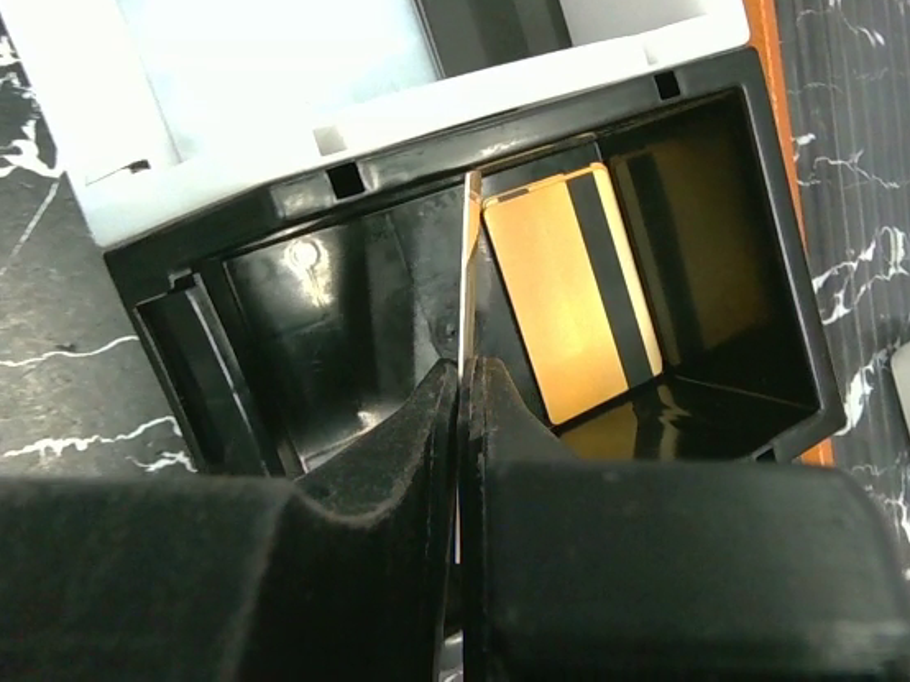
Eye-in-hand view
Can u tell how long the yellow-orange credit card is
[inches] Probably 3.4 inches.
Tell me the distance between the camera and the yellow-orange credit card. [inches] Approximately 9.4 inches.
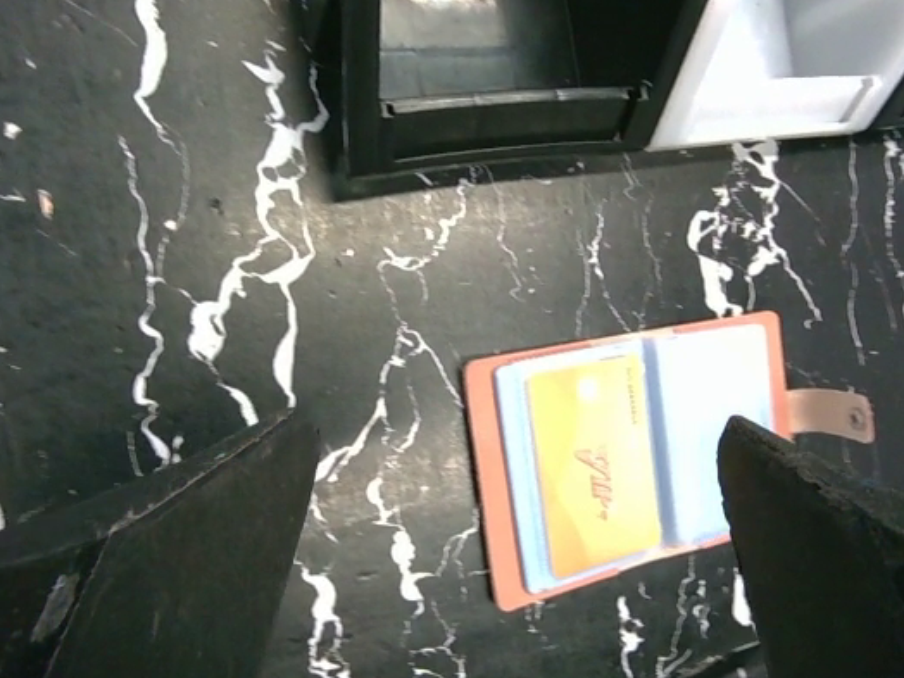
Tell me the distance between the camera and the yellow-orange credit card. [inches] Approximately 11.2 inches.
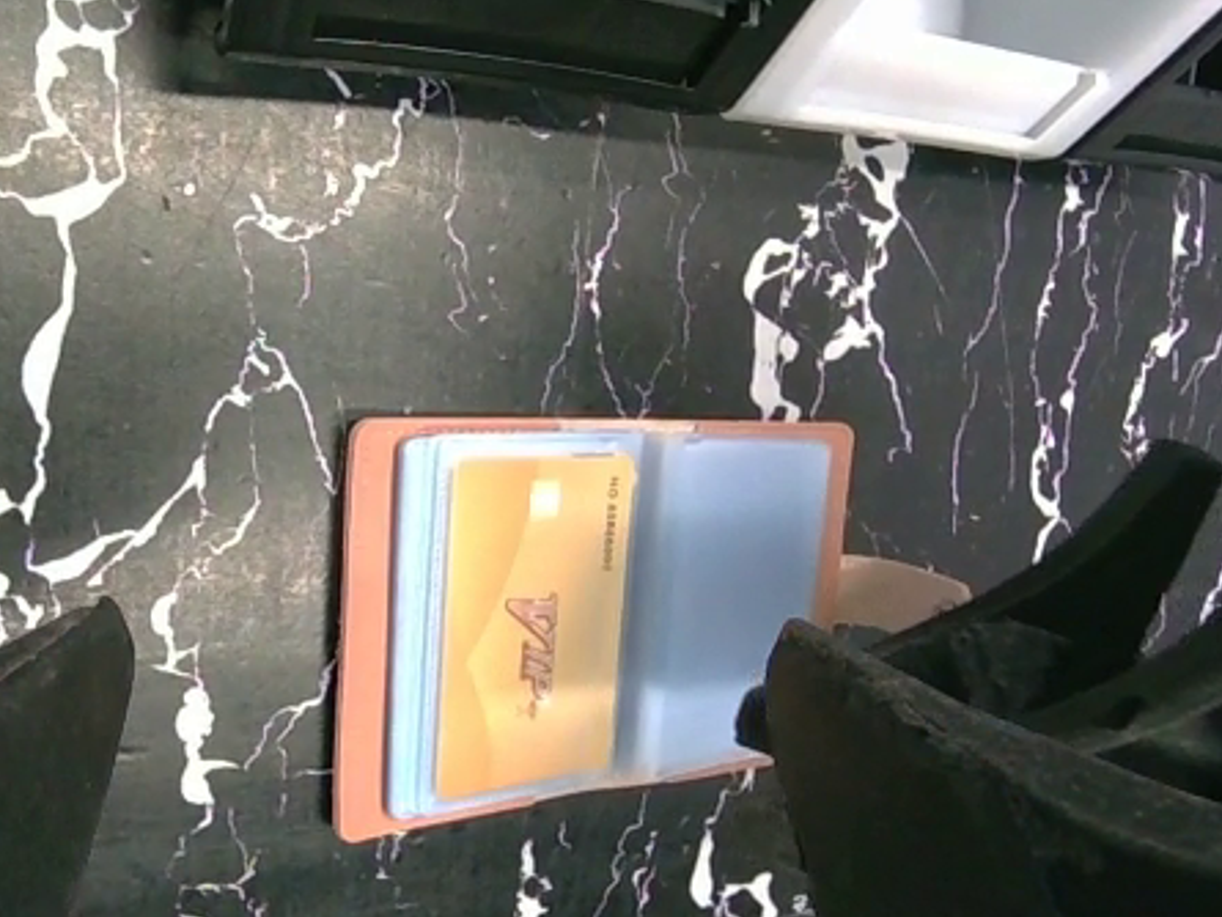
Tell me the distance between the camera and the yellow-orange credit card. [inches] Approximately 10.5 inches.
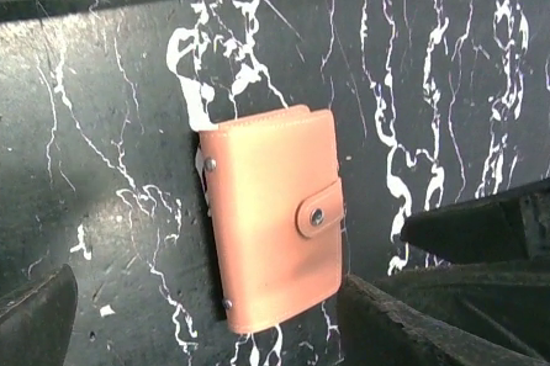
Tell me the distance between the camera and the card holder. [inches] Approximately 9.2 inches.
